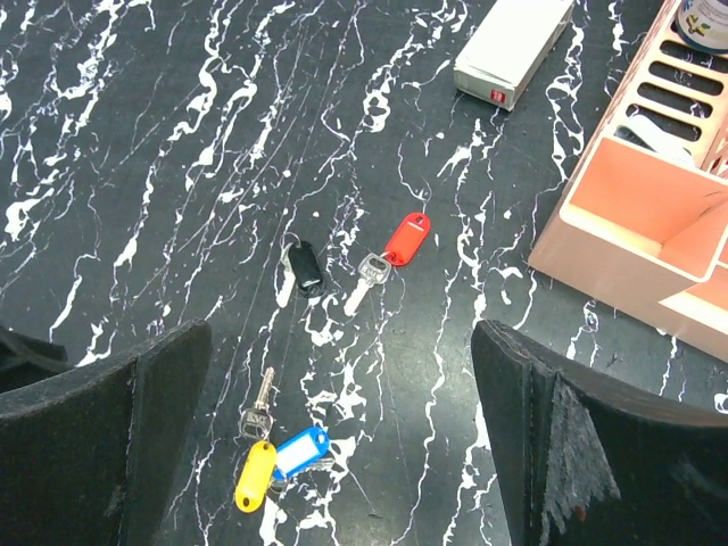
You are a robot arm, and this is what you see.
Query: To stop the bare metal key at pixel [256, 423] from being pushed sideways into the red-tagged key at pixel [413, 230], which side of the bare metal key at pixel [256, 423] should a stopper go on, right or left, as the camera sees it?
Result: Right.
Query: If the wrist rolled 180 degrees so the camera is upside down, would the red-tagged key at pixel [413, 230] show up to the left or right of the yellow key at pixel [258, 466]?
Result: Left.
